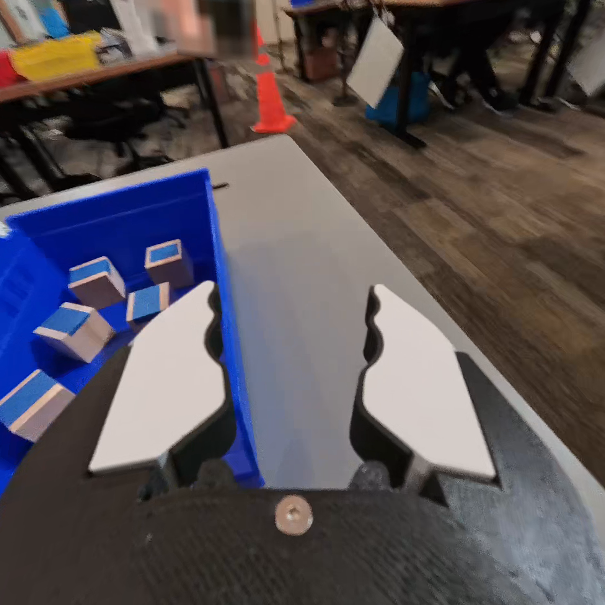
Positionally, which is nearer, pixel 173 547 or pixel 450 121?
pixel 173 547

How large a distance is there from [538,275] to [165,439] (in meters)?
1.496

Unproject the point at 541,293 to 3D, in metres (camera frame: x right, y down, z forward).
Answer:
(0.879, -0.032, 1.158)

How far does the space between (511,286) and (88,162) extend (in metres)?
3.492

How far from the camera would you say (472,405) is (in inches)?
3.00

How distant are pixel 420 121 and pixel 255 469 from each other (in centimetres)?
287.9

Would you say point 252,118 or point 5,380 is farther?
point 252,118

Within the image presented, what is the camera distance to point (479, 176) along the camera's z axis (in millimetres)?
1764

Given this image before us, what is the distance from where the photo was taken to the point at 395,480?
0.071m

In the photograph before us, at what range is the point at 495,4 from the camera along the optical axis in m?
1.618

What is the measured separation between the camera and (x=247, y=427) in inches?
6.13

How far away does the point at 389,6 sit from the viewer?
1.994 meters

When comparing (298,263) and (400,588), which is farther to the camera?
(298,263)

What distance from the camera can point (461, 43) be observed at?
2.108m

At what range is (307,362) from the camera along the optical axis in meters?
0.267

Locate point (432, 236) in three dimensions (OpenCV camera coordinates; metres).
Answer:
(0.610, -0.310, 1.462)

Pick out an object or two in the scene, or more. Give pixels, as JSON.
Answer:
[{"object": "blue bin", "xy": [230, 316]}]

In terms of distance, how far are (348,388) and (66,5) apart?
280.3 cm
